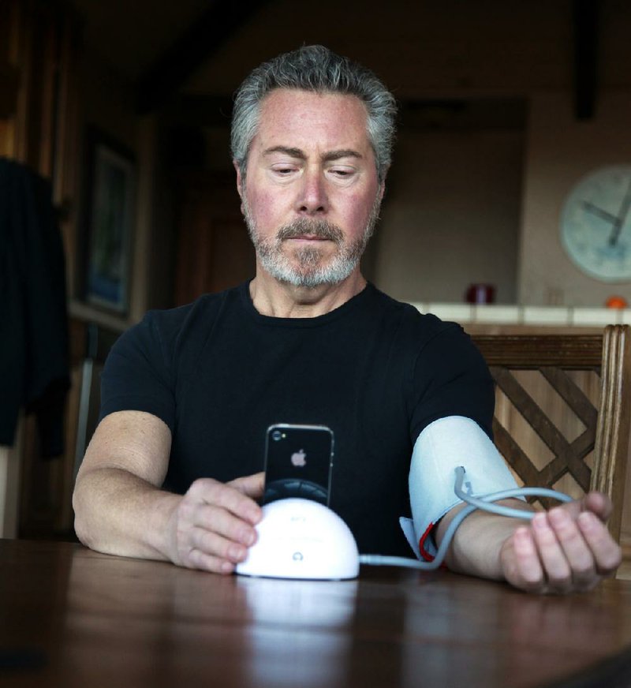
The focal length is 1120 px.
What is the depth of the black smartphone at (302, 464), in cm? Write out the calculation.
Edges: (297, 424), (297, 498)
Physical span parallel to the image plane ≈ 6.9 cm
Span in the image = 498 - 424 = 74 px
Distance from the camera = focal length × physical span / span in the image = 1120 × 6.9 / 74 = 104.4 cm
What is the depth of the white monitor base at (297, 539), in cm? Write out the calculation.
Edges: (237, 564), (359, 570)
Physical span parallel to the image plane ≈ 10.1 cm
Span in the image = √((359 - 237)² + (570 - 564)²) = 122 px
Distance from the camera = focal length × physical span / span in the image = 1120 × 10.1 / 122 = 92.7 cm
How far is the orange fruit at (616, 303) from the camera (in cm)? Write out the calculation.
Edges: (605, 302), (628, 304)
Physical span parallel to the image plane ≈ 11.8 cm
Span in the image = √((628 - 605)² + (304 - 302)²) = 23 px
Distance from the camera = focal length × physical span / span in the image = 1120 × 11.8 / 23 = 574.6 cm
